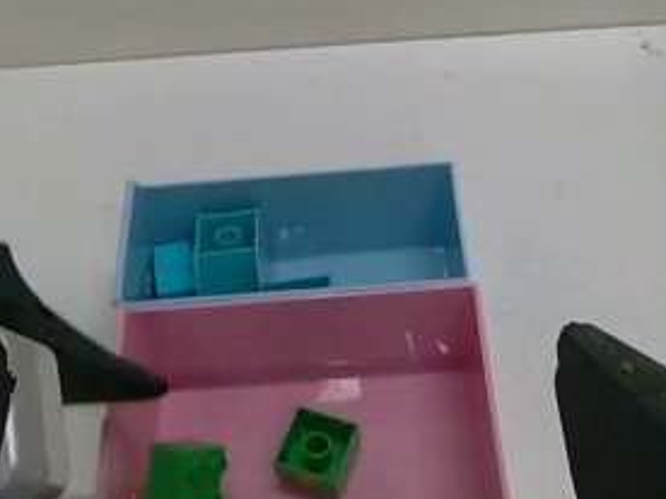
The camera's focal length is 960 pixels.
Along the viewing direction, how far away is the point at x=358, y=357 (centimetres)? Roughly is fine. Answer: 49 centimetres.
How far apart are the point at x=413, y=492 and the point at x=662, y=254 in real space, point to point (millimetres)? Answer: 197 millimetres.
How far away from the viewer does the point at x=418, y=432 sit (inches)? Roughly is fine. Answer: 19 inches.
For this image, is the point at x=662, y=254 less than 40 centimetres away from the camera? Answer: Nope.
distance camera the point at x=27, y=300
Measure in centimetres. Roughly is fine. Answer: 31 centimetres.
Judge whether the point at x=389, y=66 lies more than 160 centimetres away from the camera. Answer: Nope.
